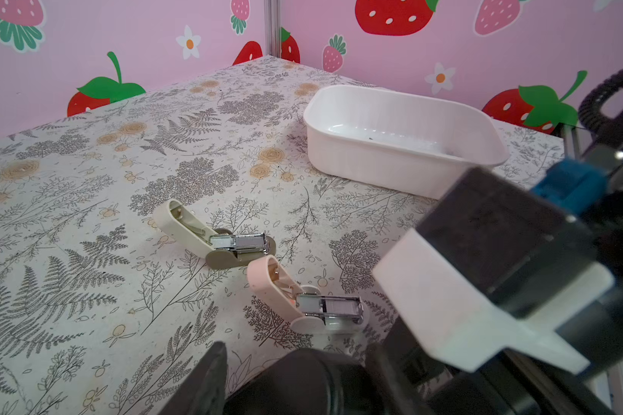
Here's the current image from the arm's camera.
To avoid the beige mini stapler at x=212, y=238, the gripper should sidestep right.
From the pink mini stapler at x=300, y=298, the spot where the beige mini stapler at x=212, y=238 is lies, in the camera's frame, 8.3 cm left, 4.1 cm up and 3.7 cm forward.
